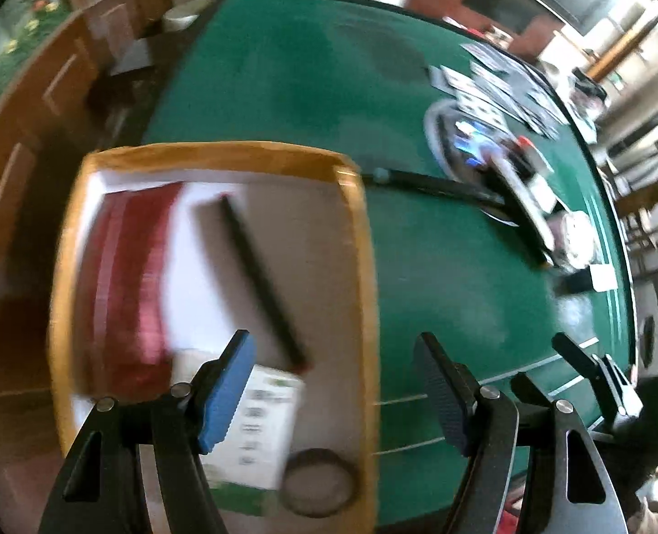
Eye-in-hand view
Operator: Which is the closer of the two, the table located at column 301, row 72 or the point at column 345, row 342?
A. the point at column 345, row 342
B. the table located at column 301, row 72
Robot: A
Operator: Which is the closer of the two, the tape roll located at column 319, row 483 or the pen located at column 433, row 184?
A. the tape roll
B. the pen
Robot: A
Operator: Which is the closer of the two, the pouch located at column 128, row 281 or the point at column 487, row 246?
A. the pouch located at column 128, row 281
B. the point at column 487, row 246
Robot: A
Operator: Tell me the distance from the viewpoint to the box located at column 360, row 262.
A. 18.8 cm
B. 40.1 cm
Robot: A
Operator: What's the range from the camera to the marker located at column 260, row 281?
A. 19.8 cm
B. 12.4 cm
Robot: A
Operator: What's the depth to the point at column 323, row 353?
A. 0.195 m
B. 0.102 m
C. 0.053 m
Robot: A
